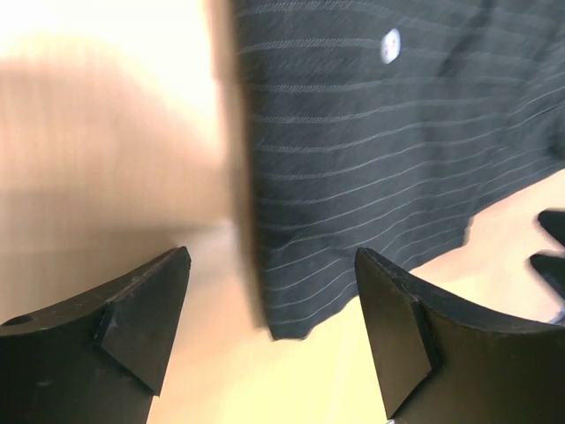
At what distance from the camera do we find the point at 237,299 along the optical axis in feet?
0.571

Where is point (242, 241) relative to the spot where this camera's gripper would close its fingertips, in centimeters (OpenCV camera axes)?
(-1.4, -0.5, 1.5)

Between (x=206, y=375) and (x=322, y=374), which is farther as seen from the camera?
(x=322, y=374)

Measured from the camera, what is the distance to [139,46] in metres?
0.114

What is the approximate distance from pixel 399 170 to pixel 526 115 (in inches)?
5.87

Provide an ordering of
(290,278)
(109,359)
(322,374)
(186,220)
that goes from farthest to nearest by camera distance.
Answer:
(322,374) > (290,278) > (186,220) > (109,359)

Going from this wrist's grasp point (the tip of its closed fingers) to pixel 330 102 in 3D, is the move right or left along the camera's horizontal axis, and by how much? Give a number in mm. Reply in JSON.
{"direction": "right", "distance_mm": 25}

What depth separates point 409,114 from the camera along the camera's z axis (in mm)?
191

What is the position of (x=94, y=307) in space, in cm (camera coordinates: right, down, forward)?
(-4.5, 2.2, 8.2)

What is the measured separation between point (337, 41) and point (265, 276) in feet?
0.361

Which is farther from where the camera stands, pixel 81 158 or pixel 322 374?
pixel 322 374

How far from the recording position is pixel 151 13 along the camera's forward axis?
113 millimetres

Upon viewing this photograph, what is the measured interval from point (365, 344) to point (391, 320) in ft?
0.582

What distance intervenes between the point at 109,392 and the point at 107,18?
0.108 m

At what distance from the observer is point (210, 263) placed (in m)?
0.158

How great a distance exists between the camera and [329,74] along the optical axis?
140mm

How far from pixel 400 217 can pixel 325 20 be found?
0.420 feet

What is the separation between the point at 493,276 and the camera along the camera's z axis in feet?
1.238

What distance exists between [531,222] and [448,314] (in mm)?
391

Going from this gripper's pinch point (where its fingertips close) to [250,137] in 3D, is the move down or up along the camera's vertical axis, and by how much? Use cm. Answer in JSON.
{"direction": "up", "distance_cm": 5.0}

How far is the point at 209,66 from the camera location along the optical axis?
0.130 m

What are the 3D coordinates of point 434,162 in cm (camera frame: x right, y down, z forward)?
(9.7, -3.5, 22.2)

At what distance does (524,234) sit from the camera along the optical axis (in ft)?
1.266

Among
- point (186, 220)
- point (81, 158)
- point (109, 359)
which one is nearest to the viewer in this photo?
point (109, 359)

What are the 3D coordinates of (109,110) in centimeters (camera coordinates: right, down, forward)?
(-5.9, -3.6, 11.6)

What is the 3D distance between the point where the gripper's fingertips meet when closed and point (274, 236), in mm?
16

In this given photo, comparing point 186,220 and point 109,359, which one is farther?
point 186,220
